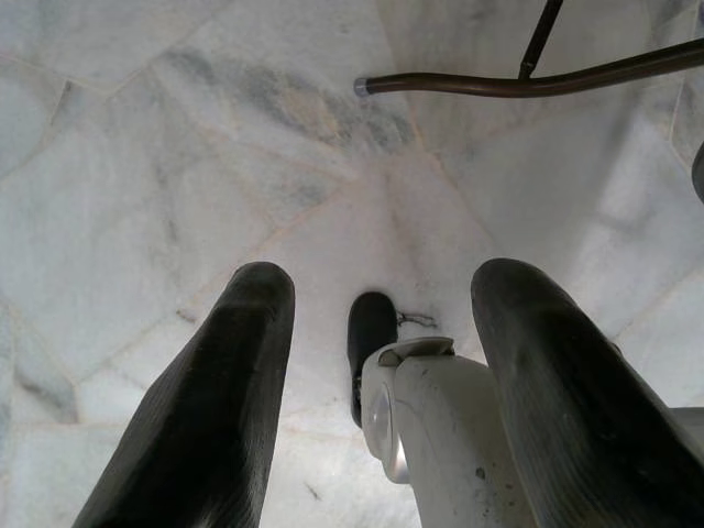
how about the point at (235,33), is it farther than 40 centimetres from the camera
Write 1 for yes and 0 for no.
1

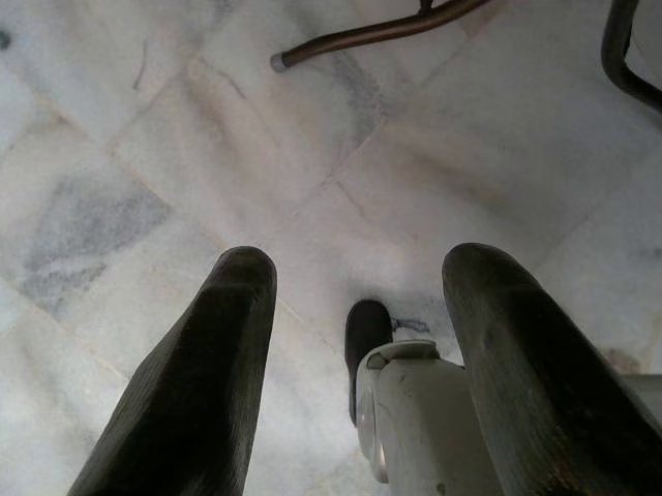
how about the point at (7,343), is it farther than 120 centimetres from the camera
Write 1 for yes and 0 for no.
0

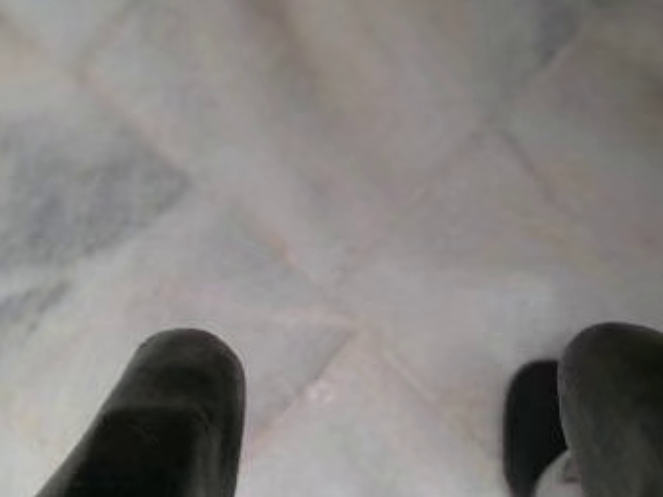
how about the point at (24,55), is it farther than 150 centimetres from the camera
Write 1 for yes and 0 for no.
0

